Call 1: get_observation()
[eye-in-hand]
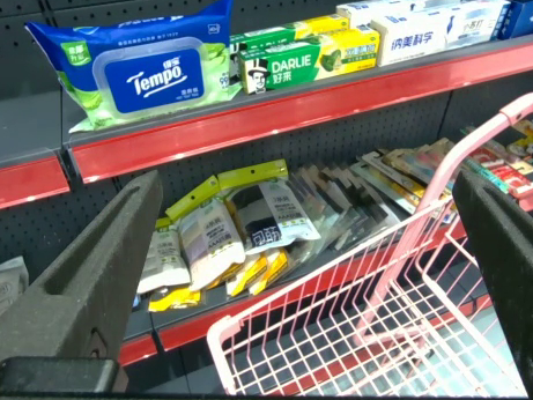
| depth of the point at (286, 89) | 483 mm. |
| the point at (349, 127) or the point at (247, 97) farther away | The point at (349, 127). |
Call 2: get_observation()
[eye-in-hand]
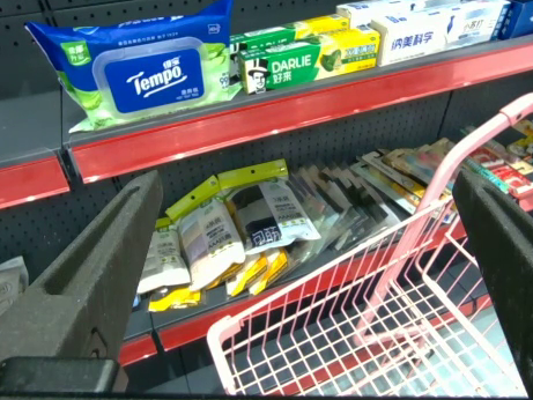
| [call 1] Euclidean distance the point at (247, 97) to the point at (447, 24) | 337 mm. |
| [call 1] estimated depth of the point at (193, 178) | 859 mm. |
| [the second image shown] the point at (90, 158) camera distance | 411 mm. |
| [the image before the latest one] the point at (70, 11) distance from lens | 585 mm. |
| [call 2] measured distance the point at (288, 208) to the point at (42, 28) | 555 mm. |
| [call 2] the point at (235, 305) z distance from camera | 766 mm. |
